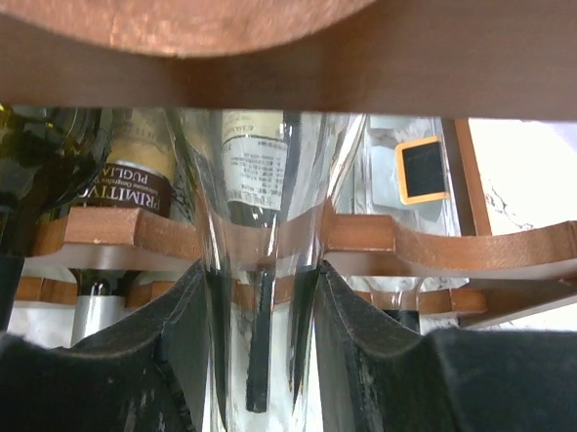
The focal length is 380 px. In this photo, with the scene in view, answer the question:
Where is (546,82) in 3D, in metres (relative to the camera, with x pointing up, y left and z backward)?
(0.022, -0.043, -0.063)

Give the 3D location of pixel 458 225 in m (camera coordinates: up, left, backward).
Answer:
(-0.007, -0.120, -0.272)

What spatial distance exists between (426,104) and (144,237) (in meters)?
0.111

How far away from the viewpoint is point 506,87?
0.212ft

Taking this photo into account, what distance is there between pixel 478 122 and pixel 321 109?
34.0 centimetres

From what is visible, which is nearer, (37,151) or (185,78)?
(185,78)

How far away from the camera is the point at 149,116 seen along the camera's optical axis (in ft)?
0.847

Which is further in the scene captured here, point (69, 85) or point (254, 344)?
point (254, 344)

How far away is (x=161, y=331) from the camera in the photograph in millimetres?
80

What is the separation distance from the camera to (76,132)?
151 millimetres

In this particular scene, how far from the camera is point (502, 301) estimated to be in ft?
0.742

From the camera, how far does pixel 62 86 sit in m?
0.067

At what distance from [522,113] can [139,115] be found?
0.235 meters

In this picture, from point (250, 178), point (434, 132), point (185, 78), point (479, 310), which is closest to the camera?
point (185, 78)

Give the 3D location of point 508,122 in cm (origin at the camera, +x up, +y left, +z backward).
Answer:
(8.8, -20.7, -36.0)

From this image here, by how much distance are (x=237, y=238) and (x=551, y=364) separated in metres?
0.091

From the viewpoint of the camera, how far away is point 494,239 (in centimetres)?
16.1

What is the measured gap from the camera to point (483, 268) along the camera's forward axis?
0.158 meters

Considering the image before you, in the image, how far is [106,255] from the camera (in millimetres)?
148

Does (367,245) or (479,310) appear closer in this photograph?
(367,245)

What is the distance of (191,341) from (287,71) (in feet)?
0.217

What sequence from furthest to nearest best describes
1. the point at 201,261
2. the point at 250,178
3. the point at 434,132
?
the point at 434,132 → the point at 201,261 → the point at 250,178

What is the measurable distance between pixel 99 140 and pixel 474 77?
0.150 m
